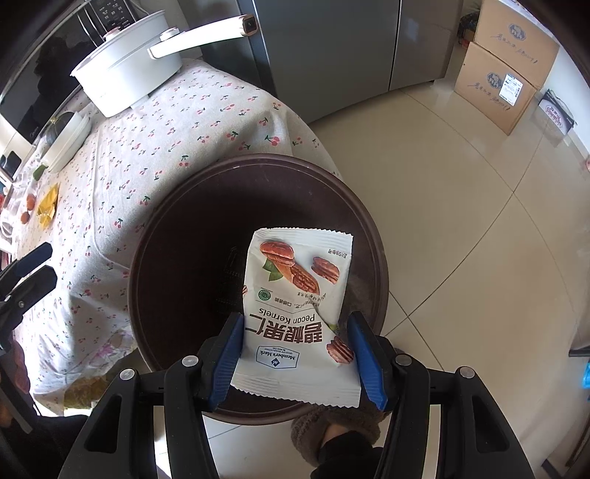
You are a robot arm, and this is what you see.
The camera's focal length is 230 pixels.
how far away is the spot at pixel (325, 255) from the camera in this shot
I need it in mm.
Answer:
I'd say 115 mm.
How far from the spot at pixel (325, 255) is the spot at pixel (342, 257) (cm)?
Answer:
Approximately 0.9 cm.
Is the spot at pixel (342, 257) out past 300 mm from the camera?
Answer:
no
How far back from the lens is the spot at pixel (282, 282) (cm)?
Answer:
12.4 cm or so.
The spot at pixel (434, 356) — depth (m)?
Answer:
The camera is 0.394 m from the spot at pixel (434, 356).
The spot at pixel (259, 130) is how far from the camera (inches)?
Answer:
8.8 in, roughly.
